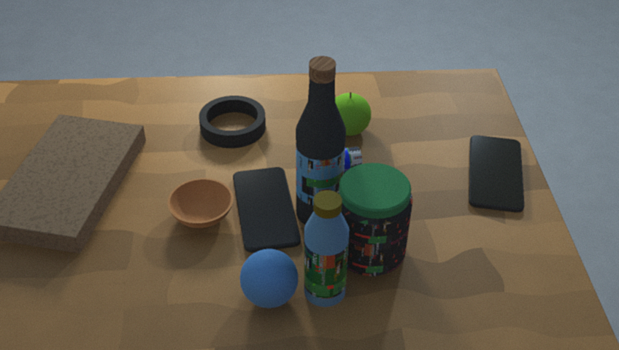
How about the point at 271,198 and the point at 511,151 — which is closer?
the point at 271,198

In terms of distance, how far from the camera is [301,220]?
0.95 metres

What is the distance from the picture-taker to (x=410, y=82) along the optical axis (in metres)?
1.19

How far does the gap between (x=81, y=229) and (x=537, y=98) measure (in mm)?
1804

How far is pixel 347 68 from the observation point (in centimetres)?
247.8

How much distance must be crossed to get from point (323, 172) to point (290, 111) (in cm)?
27.2

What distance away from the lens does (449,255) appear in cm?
91.2

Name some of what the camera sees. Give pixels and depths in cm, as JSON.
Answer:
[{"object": "bowl", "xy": [200, 202], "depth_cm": 97.4}]

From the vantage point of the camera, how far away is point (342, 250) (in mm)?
798

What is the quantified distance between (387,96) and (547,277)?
40.6 centimetres

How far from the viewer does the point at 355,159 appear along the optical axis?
3.304 ft

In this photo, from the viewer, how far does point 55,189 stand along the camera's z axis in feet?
3.13

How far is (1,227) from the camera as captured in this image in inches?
35.64

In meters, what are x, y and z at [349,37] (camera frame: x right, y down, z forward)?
(0.142, -0.492, 2.629)

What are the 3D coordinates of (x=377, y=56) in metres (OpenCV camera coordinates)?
(0.233, -0.409, 2.537)

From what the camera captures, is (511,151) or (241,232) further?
(511,151)

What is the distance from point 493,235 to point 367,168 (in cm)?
20.2

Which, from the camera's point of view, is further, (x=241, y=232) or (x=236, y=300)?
(x=241, y=232)
